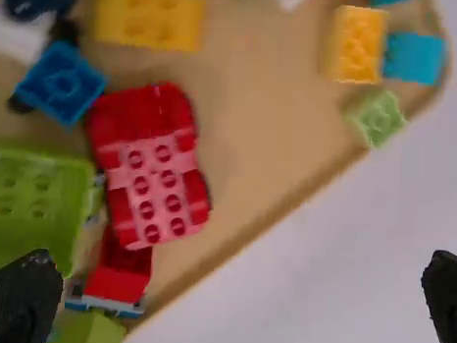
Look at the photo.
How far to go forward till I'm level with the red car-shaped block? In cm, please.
11.9cm
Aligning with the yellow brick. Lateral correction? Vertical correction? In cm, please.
left by 5.0cm, up by 3.9cm
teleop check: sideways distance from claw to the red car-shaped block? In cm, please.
left by 4.9cm
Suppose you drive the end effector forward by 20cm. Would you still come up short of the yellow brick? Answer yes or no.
no
